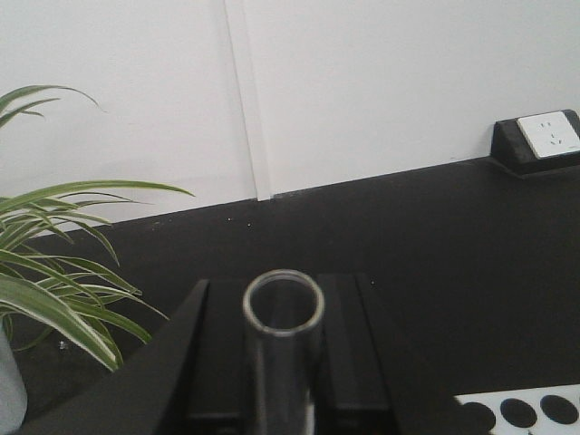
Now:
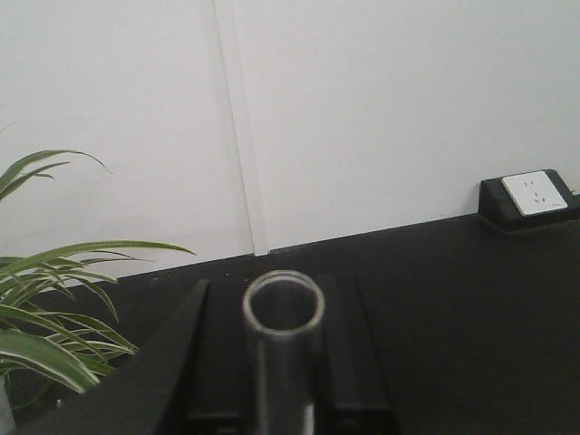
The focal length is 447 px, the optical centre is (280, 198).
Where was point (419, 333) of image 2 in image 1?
[427, 278]
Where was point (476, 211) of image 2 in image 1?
[488, 154]
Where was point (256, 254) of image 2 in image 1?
[259, 198]
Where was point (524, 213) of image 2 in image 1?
[539, 155]
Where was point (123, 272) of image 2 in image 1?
[122, 216]
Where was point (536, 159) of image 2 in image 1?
[554, 100]
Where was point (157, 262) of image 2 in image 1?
[156, 205]
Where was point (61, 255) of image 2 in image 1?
[50, 195]
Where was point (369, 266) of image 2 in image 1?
[375, 211]
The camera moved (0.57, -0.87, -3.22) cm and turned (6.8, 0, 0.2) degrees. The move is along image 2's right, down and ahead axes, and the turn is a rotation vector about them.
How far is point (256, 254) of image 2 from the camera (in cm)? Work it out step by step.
In image 1: (259, 198)
Lens distortion: small
Without the rotation = (259, 198) rotated by (-6.8, 0, -0.2) degrees = (259, 251)
Shift in x = 259 - 256 = 3 px, too small to triangulate
Depth by eye ≈ 83.7 cm
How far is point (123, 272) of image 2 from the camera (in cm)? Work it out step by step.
In image 1: (122, 216)
Lens distortion: small
Without the rotation = (122, 216) rotated by (-6.8, 0, -0.2) degrees = (120, 270)
Shift in x = 120 - 123 = -3 px, too small to triangulate
Depth by eye ≈ 82.0 cm
